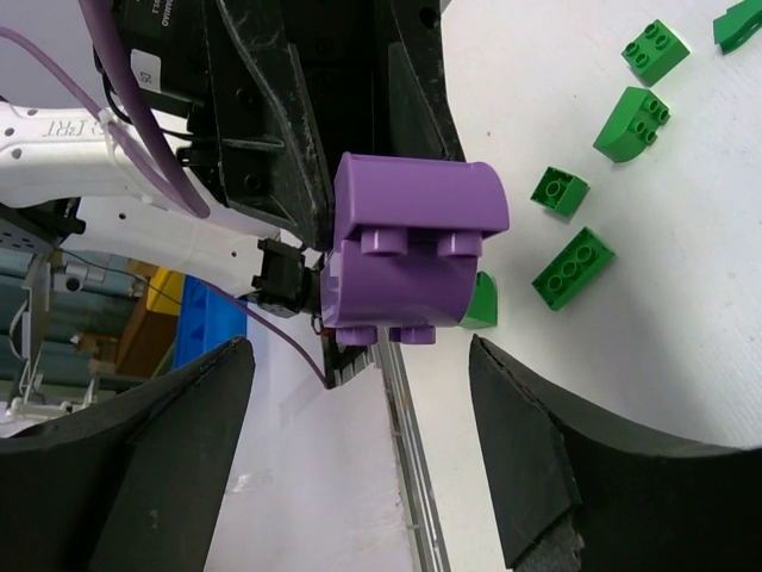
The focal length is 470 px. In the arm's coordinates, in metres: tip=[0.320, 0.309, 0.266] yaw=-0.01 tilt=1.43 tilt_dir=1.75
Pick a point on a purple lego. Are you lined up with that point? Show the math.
Purple lego: at (411, 248)
Spot straight below the gripper: (684, 427)
Gap right in the picture: about 0.052 m (measured parallel to the ground, though from here the point appears left of the landing spot)
Gap up in the picture: about 0.003 m
Picture right, in the arm's axes = (cos(yaw), sin(yaw)) = (cos(-0.01), sin(-0.01)) = (1.000, -0.010)
Picture up, in the arm's axes = (-sin(yaw), cos(yaw)) = (0.010, 1.000)
Move = gap right * picture right + gap up * picture up = 0.052 * (1.000, -0.010) + 0.003 * (0.010, 1.000) = (0.052, 0.002) m
Target = tip + move = (0.320, 0.309) + (0.052, 0.002) = (0.372, 0.311) m
Distance to move = sqrt(0.052^2 + 0.002^2) = 0.052 m
Lined up (within 0.02 m)? 0.052 >= 0.02, so no
